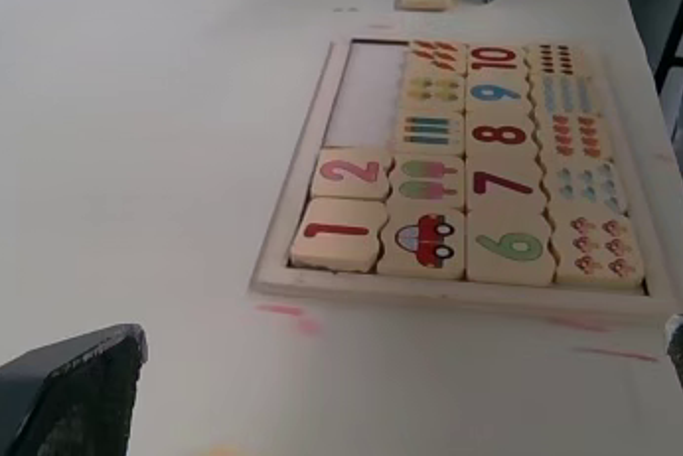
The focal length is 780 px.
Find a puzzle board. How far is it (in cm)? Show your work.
Location: (464, 172)
Edge pixels: (292, 162), (641, 184)
Apparent span = √((641 - 292)² + (184 - 162)²) = 350 px
Physical span ≈ 12.9 cm
Distance = focal length · physical span / apparent span = 780 · 12.9 / 350 = 28.7 cm
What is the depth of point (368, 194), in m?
0.276
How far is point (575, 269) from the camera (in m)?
0.242
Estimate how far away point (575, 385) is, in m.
0.213
